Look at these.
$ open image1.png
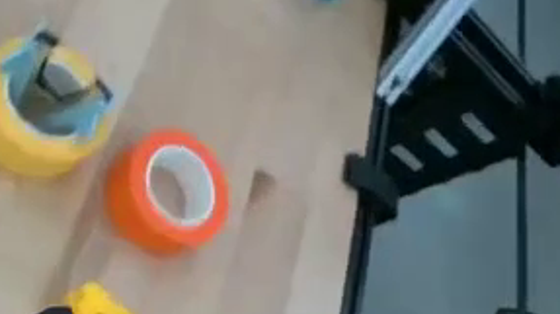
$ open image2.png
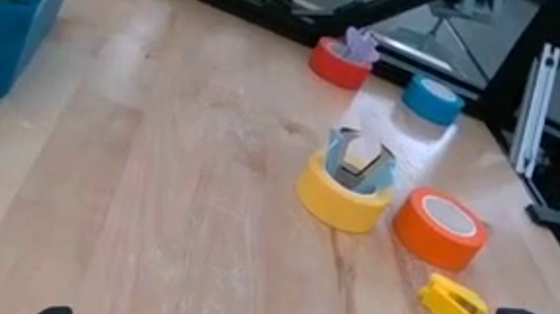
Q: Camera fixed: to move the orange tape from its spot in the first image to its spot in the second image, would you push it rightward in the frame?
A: yes
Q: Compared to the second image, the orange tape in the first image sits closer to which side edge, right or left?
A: left
